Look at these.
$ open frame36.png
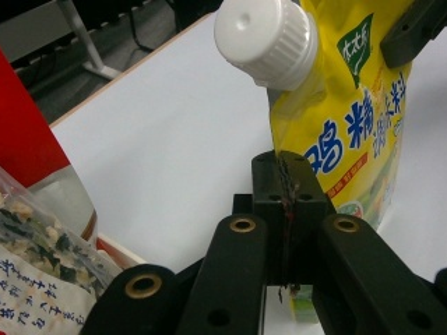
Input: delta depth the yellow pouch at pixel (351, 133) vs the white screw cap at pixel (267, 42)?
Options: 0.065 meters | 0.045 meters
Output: 0.045 meters
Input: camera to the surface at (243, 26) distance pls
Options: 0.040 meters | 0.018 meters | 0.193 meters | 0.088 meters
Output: 0.088 meters
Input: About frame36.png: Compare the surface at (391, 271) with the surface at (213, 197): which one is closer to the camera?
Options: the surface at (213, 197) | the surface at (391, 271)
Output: the surface at (391, 271)
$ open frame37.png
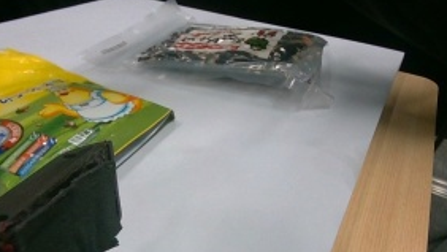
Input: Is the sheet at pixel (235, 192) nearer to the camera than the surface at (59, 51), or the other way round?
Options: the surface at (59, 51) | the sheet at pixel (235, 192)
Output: the sheet at pixel (235, 192)
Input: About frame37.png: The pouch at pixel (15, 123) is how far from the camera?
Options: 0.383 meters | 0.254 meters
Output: 0.254 meters
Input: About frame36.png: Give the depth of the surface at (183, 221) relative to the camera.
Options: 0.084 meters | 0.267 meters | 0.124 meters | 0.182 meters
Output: 0.267 meters
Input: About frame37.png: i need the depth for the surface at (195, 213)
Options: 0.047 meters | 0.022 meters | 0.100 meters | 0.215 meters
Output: 0.215 meters
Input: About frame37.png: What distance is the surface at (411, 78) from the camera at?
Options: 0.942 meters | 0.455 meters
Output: 0.455 meters
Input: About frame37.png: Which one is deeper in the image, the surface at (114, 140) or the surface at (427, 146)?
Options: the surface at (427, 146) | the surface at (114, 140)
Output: the surface at (427, 146)
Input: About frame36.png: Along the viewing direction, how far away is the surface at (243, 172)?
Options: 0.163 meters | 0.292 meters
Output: 0.292 meters
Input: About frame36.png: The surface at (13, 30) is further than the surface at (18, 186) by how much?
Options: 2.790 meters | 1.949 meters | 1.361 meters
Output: 1.361 meters
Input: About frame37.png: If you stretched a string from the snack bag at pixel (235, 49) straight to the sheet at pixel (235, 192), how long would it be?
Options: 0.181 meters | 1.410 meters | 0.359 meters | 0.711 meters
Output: 0.181 meters
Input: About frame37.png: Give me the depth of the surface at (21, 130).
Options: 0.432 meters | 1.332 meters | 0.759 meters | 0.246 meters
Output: 0.246 meters
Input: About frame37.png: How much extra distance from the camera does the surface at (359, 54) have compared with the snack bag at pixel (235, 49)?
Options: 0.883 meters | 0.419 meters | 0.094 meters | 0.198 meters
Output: 0.094 meters
